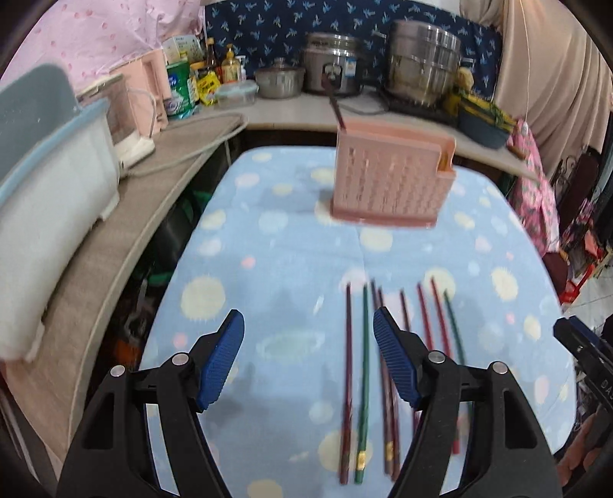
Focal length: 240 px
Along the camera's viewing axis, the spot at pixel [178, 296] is 276 millimetres out.
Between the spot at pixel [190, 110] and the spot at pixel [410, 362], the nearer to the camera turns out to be the spot at pixel [410, 362].
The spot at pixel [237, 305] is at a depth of 272 millimetres.
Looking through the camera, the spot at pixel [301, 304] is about 276 millimetres away.
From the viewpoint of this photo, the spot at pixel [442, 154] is 315 millimetres away.
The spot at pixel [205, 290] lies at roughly 284 millimetres from the camera.
